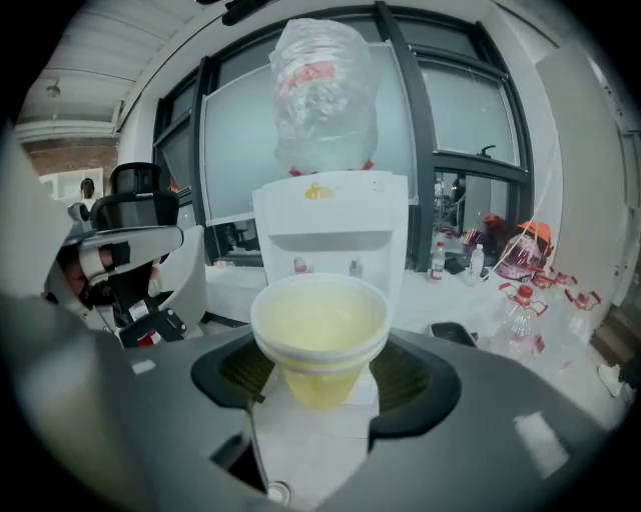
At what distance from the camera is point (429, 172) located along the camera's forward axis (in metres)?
0.67

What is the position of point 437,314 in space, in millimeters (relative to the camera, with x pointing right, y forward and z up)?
(568, 612, -318)

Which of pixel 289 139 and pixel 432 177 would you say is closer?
pixel 289 139

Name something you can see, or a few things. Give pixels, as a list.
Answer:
- pale yellow cup [318,336]

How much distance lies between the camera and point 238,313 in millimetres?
920

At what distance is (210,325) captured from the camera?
1.00 meters

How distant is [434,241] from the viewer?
879 millimetres

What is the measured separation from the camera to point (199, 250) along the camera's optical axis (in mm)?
404

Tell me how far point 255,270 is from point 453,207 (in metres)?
1.53

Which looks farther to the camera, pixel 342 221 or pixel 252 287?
pixel 252 287

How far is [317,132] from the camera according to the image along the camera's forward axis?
0.26 m

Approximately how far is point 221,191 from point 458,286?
5.733ft

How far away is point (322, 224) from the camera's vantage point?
0.876 feet

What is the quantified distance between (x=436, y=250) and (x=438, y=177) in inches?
19.50

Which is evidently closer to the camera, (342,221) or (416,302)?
(342,221)

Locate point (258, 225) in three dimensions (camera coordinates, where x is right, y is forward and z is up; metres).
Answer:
(-0.133, 0.299, 0.053)

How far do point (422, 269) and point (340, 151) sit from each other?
852mm

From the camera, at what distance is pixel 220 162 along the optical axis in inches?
38.20
